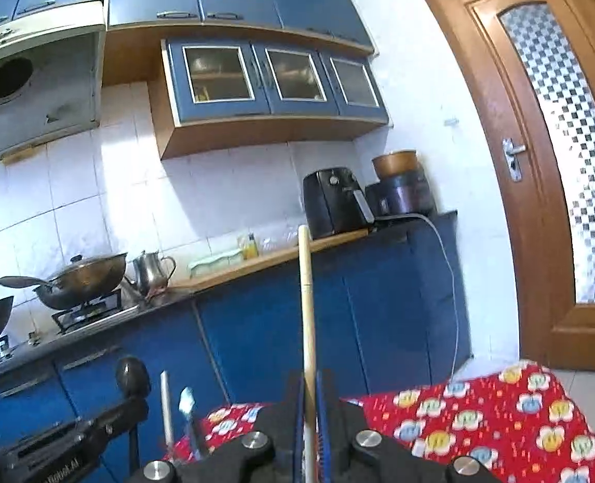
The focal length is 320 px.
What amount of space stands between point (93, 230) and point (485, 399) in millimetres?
1282

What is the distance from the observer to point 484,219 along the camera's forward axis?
1293mm

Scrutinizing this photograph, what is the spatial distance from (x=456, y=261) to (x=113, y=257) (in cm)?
142.7

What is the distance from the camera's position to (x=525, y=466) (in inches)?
7.49

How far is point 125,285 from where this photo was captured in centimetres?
106.9

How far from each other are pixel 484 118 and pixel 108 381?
161.6 cm

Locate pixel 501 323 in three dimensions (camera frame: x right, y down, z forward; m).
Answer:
(0.999, 0.363, 1.284)

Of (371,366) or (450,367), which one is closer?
(371,366)

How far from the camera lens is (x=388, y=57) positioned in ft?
4.829

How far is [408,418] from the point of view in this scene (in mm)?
346

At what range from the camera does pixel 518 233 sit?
3.714 feet

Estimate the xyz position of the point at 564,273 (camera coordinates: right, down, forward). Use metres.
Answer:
(1.102, 0.075, 0.977)

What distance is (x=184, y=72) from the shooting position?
1.003 meters

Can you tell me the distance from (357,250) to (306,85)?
78.4 cm

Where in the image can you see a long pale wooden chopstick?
(306, 300)

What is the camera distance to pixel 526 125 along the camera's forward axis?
99.7cm

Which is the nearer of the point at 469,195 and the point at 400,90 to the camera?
the point at 469,195

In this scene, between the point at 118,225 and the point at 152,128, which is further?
the point at 152,128
